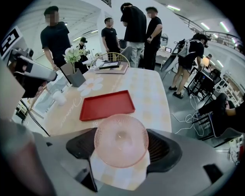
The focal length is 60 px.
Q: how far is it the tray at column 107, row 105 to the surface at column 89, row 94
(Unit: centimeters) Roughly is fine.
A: 13 centimeters.
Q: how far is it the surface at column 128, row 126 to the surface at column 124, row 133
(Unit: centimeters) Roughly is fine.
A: 1 centimeter.
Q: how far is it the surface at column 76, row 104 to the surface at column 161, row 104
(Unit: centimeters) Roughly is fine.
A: 37 centimeters.
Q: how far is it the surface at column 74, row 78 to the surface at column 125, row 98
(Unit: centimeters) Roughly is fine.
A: 33 centimeters.
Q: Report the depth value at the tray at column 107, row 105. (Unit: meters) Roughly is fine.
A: 0.22 meters.
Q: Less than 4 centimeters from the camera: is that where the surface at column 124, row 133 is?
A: No.
